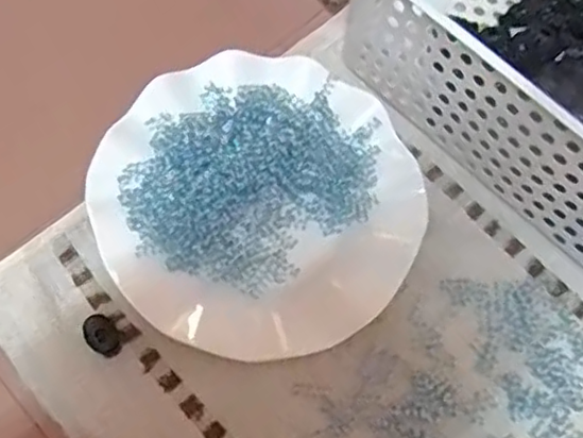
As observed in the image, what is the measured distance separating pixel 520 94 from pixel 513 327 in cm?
13.9

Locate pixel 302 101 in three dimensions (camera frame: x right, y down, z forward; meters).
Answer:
(0.006, -0.072, 0.427)

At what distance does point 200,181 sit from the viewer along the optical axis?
39.3 centimetres

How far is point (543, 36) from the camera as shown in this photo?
470 mm

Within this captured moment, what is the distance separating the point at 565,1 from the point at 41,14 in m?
1.445

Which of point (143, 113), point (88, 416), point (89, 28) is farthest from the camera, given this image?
point (89, 28)

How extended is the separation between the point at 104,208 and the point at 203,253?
0.061 metres

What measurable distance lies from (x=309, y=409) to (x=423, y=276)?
102 mm

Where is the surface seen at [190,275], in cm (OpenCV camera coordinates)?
(-5.7, 3.2, 39.0)

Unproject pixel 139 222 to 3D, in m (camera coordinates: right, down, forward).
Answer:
(-0.086, 0.002, 0.389)

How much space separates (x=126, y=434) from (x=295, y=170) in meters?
0.174

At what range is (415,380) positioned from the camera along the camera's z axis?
1.274 feet

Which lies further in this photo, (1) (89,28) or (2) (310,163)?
(1) (89,28)

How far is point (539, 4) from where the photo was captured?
48.2cm

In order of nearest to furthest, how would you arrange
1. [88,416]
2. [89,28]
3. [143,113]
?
[88,416], [143,113], [89,28]

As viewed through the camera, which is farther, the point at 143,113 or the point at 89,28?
the point at 89,28

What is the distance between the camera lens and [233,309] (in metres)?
0.385

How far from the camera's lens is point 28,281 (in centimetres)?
38.8

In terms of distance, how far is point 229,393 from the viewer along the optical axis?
1.245 ft

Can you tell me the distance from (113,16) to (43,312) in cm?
149.6

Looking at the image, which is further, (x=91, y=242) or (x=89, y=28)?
(x=89, y=28)

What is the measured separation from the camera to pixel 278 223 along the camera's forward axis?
40.7cm

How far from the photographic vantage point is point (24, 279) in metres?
0.388
